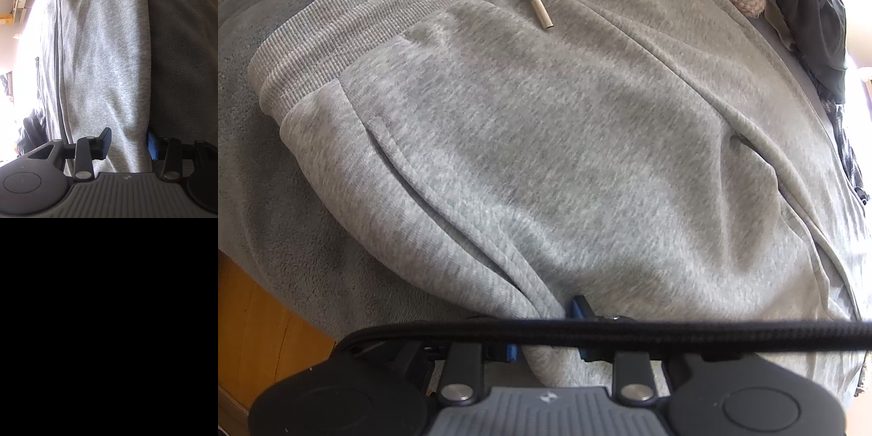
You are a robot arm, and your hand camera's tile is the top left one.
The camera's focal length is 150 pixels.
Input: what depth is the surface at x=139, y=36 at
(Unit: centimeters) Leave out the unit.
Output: 11.2
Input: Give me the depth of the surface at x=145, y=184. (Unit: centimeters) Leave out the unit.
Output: 5.4
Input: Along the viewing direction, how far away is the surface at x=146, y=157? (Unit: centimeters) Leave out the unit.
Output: 13.2
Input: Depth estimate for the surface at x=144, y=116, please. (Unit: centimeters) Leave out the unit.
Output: 12.4
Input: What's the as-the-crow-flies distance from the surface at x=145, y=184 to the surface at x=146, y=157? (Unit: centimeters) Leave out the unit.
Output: 8.2
